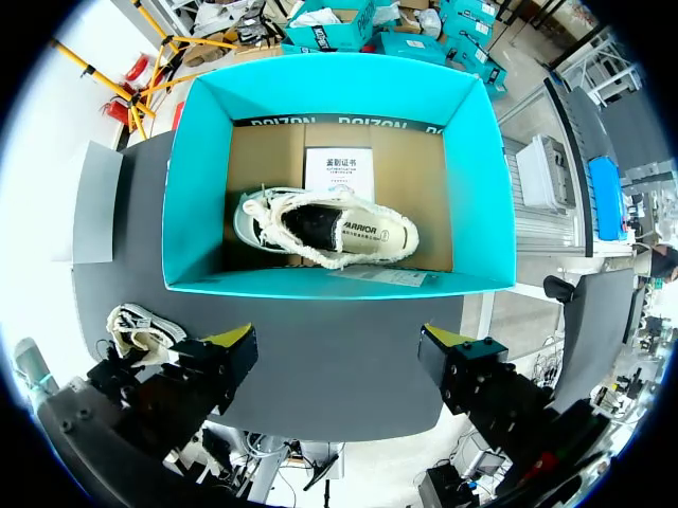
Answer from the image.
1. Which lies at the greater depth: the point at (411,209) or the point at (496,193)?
point at (411,209)
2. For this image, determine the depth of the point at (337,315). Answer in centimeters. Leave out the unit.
34.8
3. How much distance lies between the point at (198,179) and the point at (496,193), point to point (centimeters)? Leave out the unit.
39.2
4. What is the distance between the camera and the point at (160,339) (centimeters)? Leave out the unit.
32.2
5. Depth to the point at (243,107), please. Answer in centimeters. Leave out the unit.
28.1
